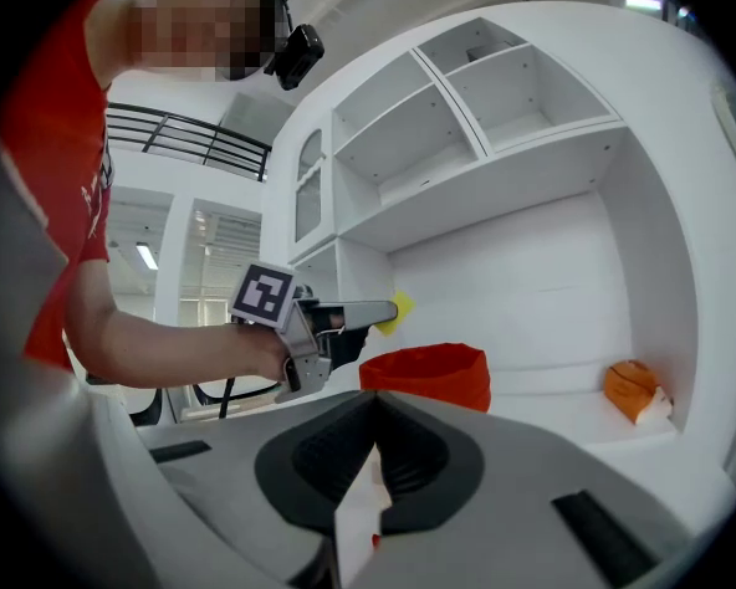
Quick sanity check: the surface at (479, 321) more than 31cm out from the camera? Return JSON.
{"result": true}

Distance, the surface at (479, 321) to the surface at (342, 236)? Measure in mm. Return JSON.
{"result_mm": 432}

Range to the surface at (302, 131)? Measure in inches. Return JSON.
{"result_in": 53.1}

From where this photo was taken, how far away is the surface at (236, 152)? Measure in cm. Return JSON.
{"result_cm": 193.8}

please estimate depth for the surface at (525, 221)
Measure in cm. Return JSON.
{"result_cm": 36.4}

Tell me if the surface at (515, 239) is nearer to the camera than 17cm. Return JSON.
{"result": false}

